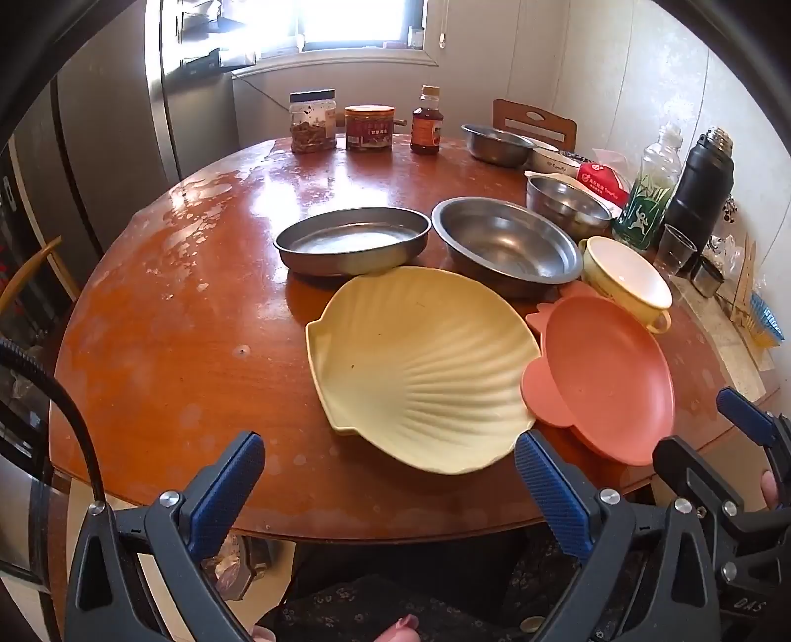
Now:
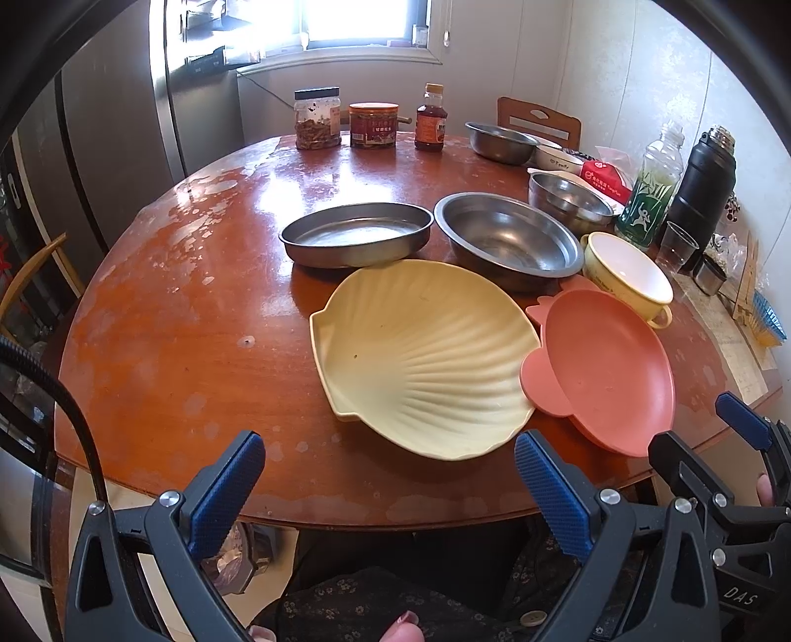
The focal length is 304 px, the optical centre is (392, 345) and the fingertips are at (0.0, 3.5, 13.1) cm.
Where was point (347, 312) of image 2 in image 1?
[343, 321]
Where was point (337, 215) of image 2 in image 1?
[333, 219]
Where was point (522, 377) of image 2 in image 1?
[522, 386]
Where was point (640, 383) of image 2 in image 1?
[640, 390]
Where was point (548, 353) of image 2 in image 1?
[548, 362]
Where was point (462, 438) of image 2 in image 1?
[463, 450]
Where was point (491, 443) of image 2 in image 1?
[492, 455]
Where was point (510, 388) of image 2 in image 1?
[510, 398]
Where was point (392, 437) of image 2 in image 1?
[391, 451]
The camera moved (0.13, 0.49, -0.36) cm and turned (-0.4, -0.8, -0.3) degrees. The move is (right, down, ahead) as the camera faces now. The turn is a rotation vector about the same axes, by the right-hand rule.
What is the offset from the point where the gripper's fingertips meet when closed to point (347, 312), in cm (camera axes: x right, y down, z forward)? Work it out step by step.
Match in image 1: (343, 321)
Lens distortion: small
Corrected for the turn = (343, 321) rotated by (0.4, 0.8, 0.3) degrees = (347, 319)
Disparity in y = 319 − 312 = 7 px, too small to triangulate
Estimated depth ≈ 20.6 cm
Right of the camera = (x − centre x) × depth ÷ focal length = (347 − 392) × 20.6 ÷ 304 = -3.0 cm
Down from the camera = (y − centre y) × depth ÷ focal length = (312 − 345) × 20.6 ÷ 304 = -2.2 cm
From the fingertips = (right, down, depth) − fingertips = (-3.0, -2.2, 20.6) − (0.0, 3.5, 13.1) = (-3.0, -5.7, 7.5) cm
Would the fingertips close on that exact spot? no
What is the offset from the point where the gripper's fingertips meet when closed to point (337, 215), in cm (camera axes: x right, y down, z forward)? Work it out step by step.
Match in image 1: (333, 219)
Lens distortion: small
Corrected for the turn = (333, 219) rotated by (0.4, 0.8, 0.3) degrees = (338, 217)
Disparity in y = 217 − 215 = 2 px, too small to triangulate
Estimated depth ≈ 29.9 cm
Right of the camera ≈ -5.8 cm
Down from the camera ≈ -13.9 cm
From the fingertips = (right, down, depth) − fingertips = (-5.8, -13.9, 29.9) − (0.0, 3.5, 13.1) = (-5.8, -17.4, 16.8) cm
Would the fingertips close on that exact spot? no
